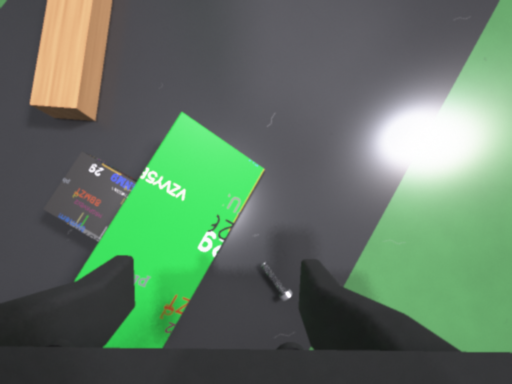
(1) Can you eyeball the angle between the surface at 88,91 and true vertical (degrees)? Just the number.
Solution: 0
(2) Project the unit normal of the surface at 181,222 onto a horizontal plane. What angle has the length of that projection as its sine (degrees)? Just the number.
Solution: 25
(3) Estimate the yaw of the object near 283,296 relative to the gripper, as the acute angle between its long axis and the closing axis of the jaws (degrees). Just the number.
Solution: 52
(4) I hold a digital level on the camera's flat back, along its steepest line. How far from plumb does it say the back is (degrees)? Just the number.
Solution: 83
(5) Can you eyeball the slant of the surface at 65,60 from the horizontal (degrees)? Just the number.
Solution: 0
